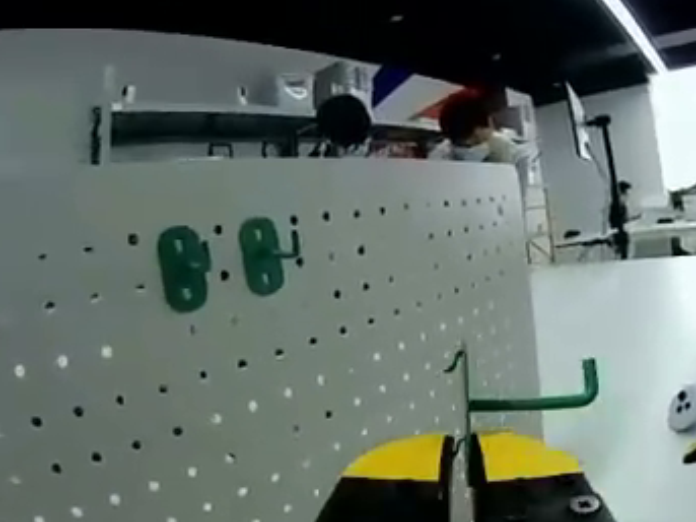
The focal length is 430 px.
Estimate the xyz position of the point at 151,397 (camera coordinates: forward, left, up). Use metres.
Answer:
(0.206, 0.109, -0.072)

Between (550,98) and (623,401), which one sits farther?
(550,98)

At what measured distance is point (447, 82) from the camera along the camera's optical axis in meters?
4.401

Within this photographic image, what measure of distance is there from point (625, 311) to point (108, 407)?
1.153m

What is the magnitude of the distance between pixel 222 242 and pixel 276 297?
0.157 ft

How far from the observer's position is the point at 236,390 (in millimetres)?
239

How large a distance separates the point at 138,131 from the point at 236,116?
0.611m

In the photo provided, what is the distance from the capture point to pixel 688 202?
2.889 meters

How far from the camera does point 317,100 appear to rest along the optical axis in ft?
8.863

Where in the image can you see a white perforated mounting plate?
(104, 427)

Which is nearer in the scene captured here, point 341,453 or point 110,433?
point 110,433

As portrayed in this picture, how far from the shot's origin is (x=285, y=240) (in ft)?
0.866

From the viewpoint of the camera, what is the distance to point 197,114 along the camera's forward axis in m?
2.242

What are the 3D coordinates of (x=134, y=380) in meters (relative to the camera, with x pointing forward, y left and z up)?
(0.201, 0.115, -0.062)

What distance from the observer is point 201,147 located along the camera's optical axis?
2.694m

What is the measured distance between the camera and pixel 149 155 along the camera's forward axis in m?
2.411

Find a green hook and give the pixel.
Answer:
[542,403]

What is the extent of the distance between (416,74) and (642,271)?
3.375m
